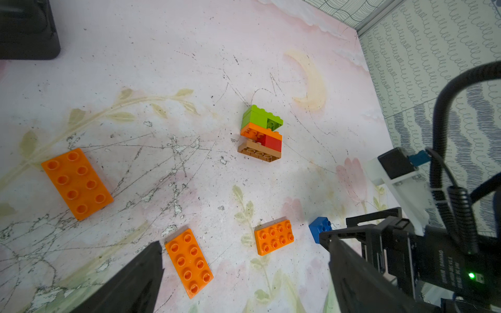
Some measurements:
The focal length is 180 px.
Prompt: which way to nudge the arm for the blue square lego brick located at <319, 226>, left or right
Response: Right.

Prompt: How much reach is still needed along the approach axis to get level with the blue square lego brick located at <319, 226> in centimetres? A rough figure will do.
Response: 16 centimeters.

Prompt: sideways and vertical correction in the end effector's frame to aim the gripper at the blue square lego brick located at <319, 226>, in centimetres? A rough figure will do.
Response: 13 centimeters to the right; 16 centimeters down.

